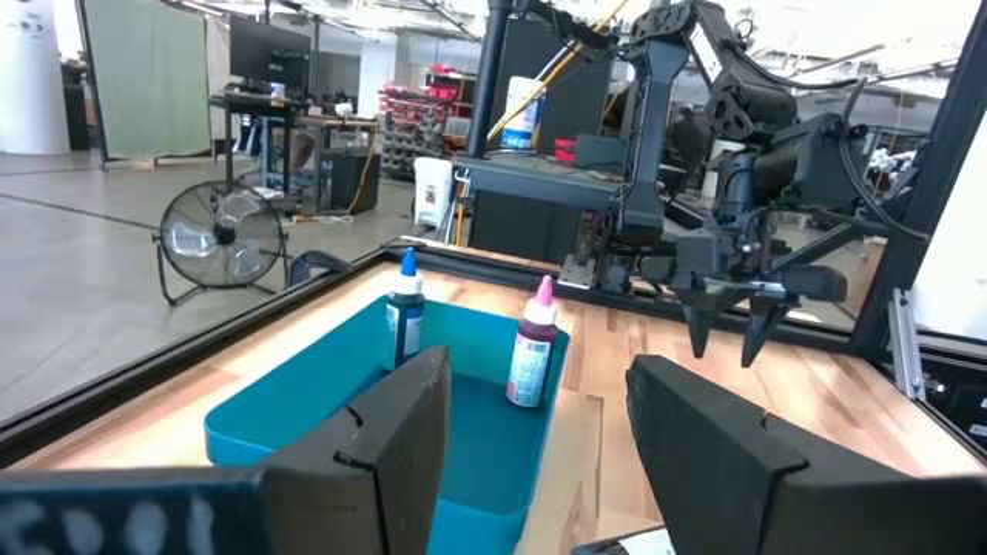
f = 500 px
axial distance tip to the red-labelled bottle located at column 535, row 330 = 27.9 centimeters
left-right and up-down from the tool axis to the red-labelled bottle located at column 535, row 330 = 2.0 centimeters to the right / 12.3 centimeters down
